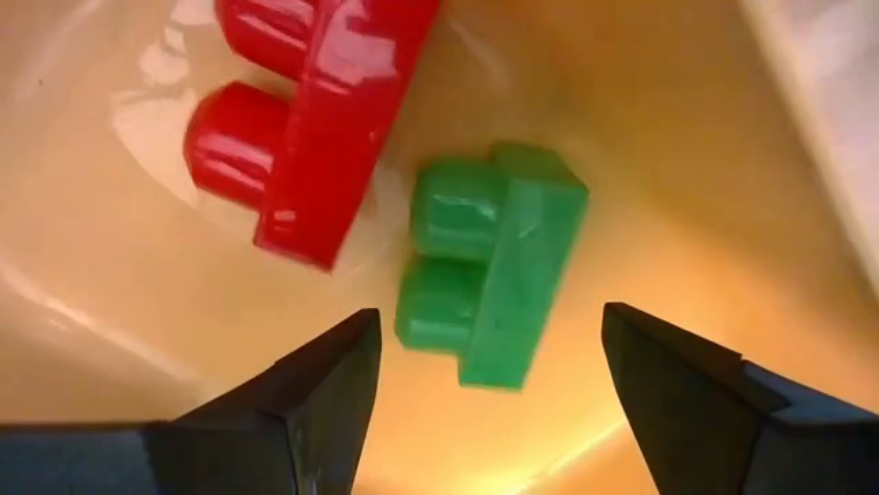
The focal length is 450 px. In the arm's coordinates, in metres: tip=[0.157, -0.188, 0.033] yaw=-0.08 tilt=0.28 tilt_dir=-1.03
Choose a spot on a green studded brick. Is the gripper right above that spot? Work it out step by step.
Green studded brick: pixel (492, 261)
Spot straight below the gripper: (476, 308)
Offset right in the picture ≈ 0.004 m
Offset up in the picture ≈ 0.013 m
Picture right, in the arm's axes = (cos(yaw), sin(yaw)) = (cos(-0.08), sin(-0.08)) = (0.997, -0.080)
Picture up, in the arm's axes = (-sin(yaw), cos(yaw)) = (0.080, 0.997)
Move = offset right × picture right + offset up × picture up = 0.004 × (0.997, -0.080) + 0.013 × (0.080, 0.997) = (0.005, 0.013) m
New position = tip + move = (0.157, -0.188) + (0.005, 0.013) = (0.162, -0.175) m
Distance to move = √(0.005² + 0.013²) = 0.014 m
Lined up (within 0.02 m)? 0.014 < 0.02, so yes
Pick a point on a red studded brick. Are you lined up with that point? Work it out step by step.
Red studded brick: pixel (308, 117)
Spot straight below the gripper: (476, 308)
Offset right in the picture ≈ -0.035 m
Offset up in the picture ≈ 0.051 m
Picture right, in the arm's axes = (cos(yaw), sin(yaw)) = (cos(-0.08), sin(-0.08)) = (0.997, -0.080)
Picture up, in the arm's axes = (-sin(yaw), cos(yaw)) = (0.080, 0.997)
Move = offset right × picture right + offset up × picture up = -0.035 × (0.997, -0.080) + 0.051 × (0.080, 0.997) = (-0.031, 0.054) m
New position = tip + move = (0.157, -0.188) + (-0.031, 0.054) = (0.126, -0.134) m
Distance to move = √((-0.031)² + 0.054²) = 0.062 m
Lined up (within 0.02 m)? 0.062 ≥ 0.02, so no
